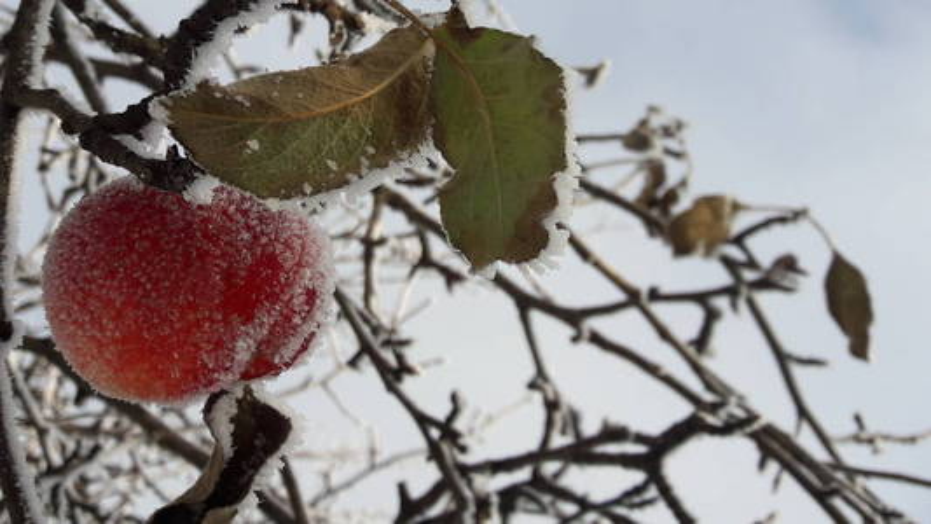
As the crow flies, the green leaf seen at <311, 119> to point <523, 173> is 0.050 m.
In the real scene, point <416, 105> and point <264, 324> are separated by 0.087 m, point to point.
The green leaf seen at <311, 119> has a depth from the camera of 0.365 m.
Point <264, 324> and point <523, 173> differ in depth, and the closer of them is point <523, 173>.
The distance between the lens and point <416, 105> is 0.377 m.
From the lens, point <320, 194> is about 0.363 m away.
